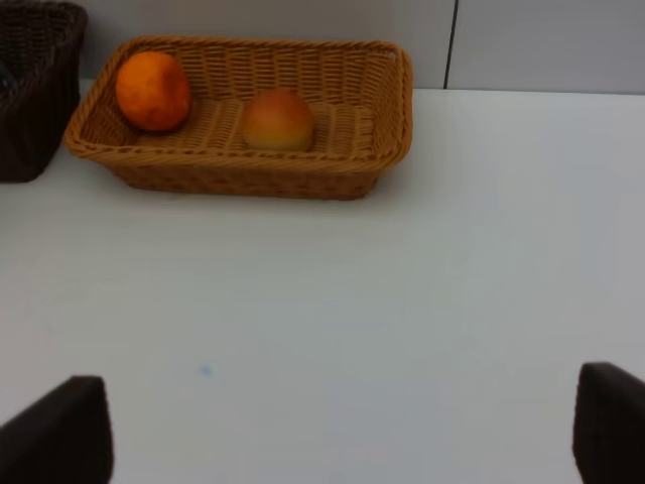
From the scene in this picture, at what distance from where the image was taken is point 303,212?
1.764 ft

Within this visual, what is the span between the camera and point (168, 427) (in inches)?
15.78

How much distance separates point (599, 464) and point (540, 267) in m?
0.393

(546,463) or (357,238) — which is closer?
(546,463)

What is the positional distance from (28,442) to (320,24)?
1.911 ft

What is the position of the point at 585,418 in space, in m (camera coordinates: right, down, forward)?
(0.050, 0.032, 0.115)

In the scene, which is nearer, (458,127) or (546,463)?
(546,463)

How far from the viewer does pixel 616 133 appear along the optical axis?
23.45 inches

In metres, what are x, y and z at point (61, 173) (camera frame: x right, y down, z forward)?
(-0.248, -0.070, 0.587)

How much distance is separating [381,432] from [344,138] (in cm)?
30.1

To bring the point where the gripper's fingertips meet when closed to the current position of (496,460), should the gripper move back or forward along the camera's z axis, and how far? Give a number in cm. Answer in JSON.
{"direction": "forward", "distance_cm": 25.8}

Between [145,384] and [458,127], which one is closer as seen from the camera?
[145,384]

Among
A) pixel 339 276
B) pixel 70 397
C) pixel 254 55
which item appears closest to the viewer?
pixel 70 397

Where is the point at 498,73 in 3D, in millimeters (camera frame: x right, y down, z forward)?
(185, -180, 636)

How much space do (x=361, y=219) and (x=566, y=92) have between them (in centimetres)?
28.8

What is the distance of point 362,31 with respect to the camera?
0.616 m

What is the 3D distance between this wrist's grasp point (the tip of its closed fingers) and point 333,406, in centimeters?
29.6

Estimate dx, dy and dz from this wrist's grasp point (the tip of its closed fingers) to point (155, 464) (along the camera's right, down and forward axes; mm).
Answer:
(-108, 106, 265)

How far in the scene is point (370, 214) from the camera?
53.2 centimetres

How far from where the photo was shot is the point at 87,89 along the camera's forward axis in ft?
2.211

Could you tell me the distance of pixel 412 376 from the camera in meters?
0.420

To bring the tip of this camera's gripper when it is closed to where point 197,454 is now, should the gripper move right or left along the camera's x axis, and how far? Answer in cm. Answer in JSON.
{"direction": "left", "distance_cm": 8.3}

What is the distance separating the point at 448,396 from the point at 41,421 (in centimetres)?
34.5

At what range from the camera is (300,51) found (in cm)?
60.1

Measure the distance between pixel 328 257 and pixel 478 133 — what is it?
221 mm

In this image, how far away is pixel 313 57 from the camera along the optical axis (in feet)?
1.981

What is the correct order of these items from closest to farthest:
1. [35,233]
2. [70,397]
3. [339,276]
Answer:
[70,397] → [339,276] → [35,233]
